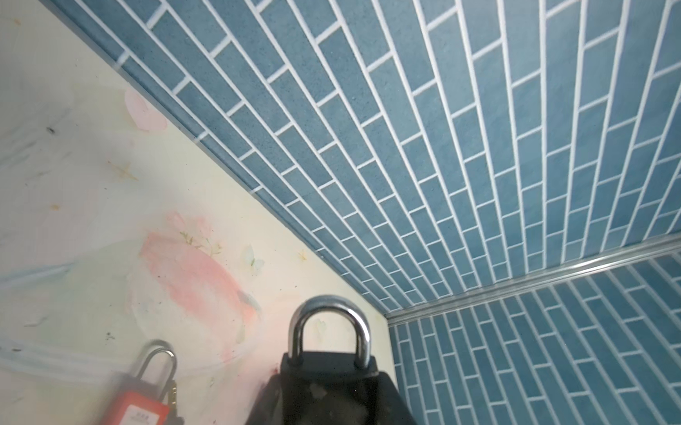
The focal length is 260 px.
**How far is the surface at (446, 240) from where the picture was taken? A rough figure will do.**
about 64 centimetres

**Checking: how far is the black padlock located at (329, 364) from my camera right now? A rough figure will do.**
about 8 centimetres

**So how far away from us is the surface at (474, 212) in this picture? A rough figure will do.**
about 58 centimetres

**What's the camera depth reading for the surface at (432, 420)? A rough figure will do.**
about 69 centimetres

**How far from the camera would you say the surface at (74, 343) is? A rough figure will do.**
about 19 centimetres

